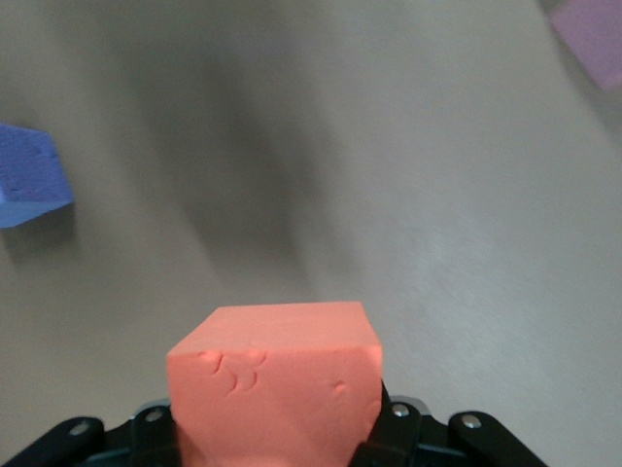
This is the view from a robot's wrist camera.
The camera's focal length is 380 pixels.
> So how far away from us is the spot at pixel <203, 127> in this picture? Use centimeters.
28
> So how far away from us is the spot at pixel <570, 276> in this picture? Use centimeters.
27
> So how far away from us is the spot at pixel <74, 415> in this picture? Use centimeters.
32
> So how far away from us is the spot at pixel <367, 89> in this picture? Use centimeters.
27
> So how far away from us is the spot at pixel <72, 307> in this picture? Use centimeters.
31
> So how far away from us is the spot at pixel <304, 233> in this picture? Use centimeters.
28
